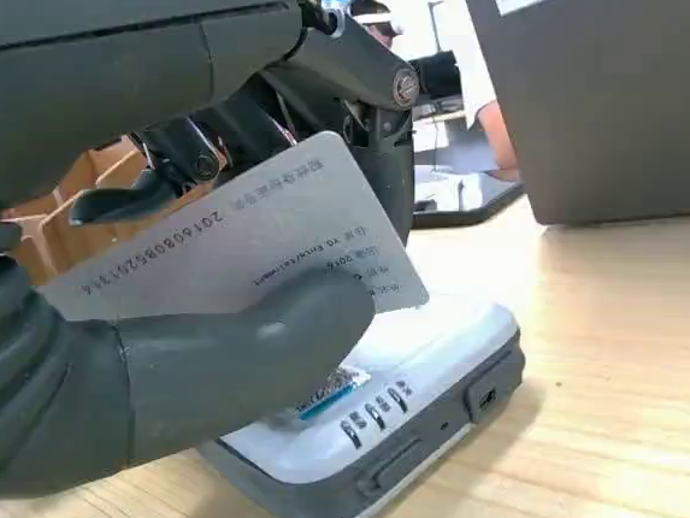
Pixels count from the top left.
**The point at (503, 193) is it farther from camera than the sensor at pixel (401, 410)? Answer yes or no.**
Yes.

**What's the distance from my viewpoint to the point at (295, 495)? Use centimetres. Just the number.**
11.7

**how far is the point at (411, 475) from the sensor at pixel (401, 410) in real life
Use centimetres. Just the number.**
1.7

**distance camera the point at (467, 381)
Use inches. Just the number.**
5.5

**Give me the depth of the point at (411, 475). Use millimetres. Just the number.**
128

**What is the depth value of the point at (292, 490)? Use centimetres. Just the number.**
11.7

